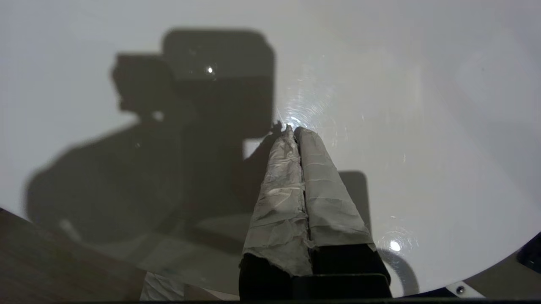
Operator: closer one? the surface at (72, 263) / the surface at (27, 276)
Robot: The surface at (27, 276)
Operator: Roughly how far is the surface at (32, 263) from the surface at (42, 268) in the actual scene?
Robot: 1.8 cm
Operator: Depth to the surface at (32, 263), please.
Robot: 48.2 cm
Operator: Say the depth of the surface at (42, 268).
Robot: 49.0 cm
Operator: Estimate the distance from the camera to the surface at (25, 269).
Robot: 46.7 cm
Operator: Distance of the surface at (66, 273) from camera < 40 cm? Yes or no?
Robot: No
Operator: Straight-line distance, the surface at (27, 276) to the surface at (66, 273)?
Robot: 6.2 cm
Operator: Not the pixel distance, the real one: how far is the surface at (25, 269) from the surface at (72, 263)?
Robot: 8.2 cm
